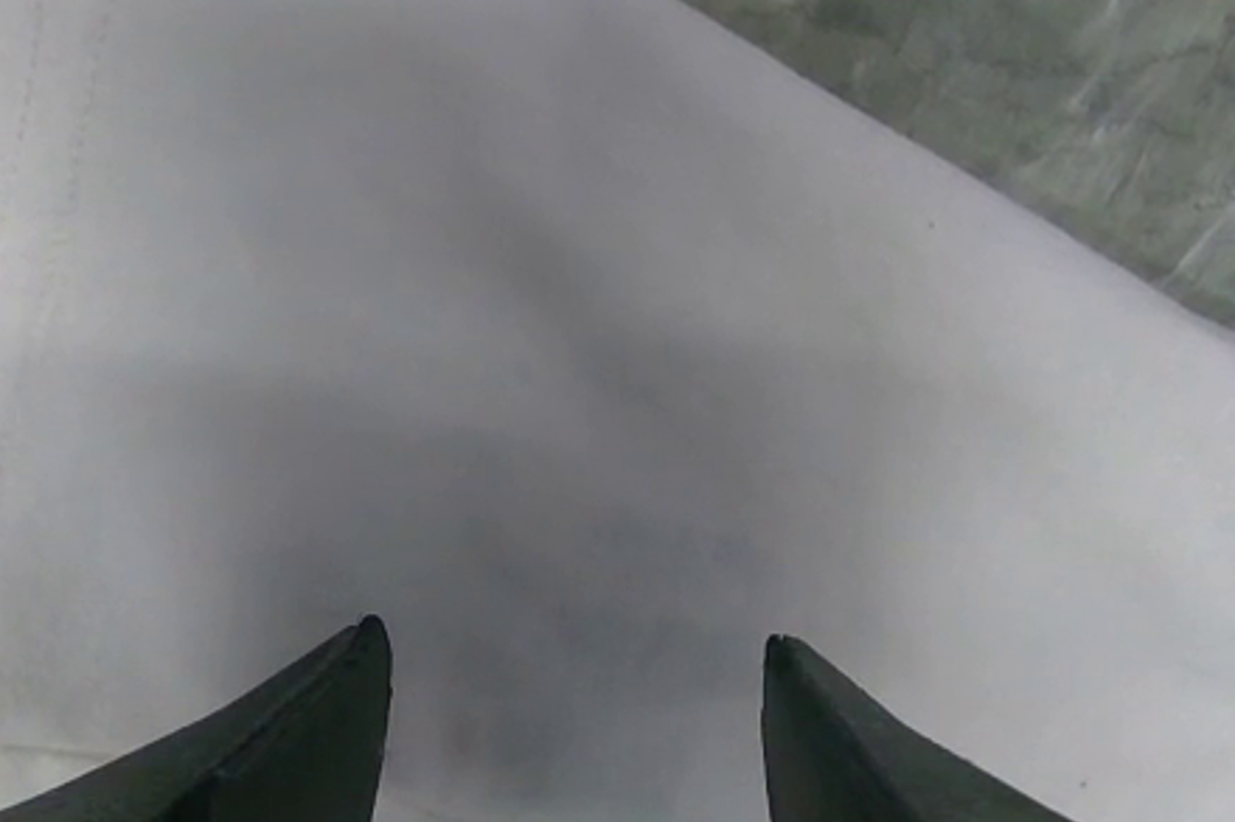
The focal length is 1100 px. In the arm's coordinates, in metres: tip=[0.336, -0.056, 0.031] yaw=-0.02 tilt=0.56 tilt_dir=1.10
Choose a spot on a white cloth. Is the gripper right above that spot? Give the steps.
White cloth: at (287, 251)
Spot straight below the gripper: (542, 591)
Gap right in the image ≈ -0.032 m
Gap up in the image ≈ 0.052 m
Image right, in the arm's axes = (cos(yaw), sin(yaw)) = (cos(-0.02), sin(-0.02)) = (1.000, -0.020)
Image up, in the arm's axes = (-sin(yaw), cos(yaw)) = (0.020, 1.000)
Move = gap right × image right + gap up × image up = -0.032 × (1.000, -0.020) + 0.052 × (0.020, 1.000) = (-0.031, 0.053) m
Goal = tip + move = (0.336, -0.056) + (-0.031, 0.053) = (0.305, -0.003) m
Length of the move = √((-0.031)² + 0.053²) = 0.061 m
Lined up (within 0.02 m)? 0.061 ≥ 0.02, so no
